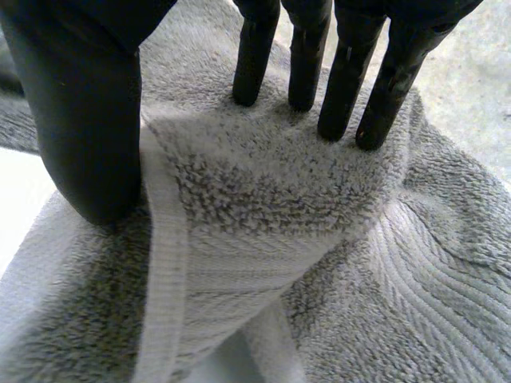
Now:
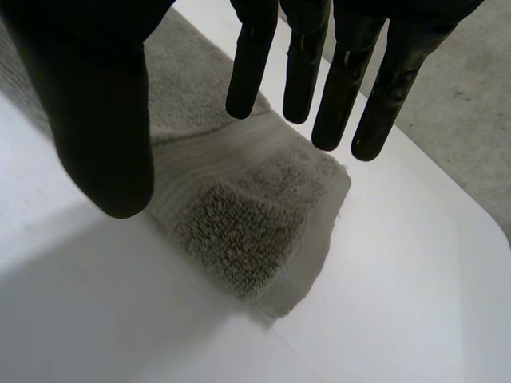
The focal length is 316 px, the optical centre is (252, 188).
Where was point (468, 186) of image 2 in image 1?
out of view
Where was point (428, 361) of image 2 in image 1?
out of view
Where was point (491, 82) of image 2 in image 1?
out of view
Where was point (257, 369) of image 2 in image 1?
out of view
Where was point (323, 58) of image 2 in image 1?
hidden
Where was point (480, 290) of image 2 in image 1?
out of view
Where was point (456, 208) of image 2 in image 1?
out of view
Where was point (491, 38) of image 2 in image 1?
out of view
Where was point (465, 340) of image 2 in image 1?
out of view
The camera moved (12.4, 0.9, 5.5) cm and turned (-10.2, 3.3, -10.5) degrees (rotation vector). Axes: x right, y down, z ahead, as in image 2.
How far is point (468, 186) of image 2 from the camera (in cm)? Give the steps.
Same point in image 1: out of view, so can't triangulate
Depth by eye ~ 58.5 cm
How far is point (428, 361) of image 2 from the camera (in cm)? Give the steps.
Same point in image 1: out of view, so can't triangulate
Depth by eye ~ 22.2 cm
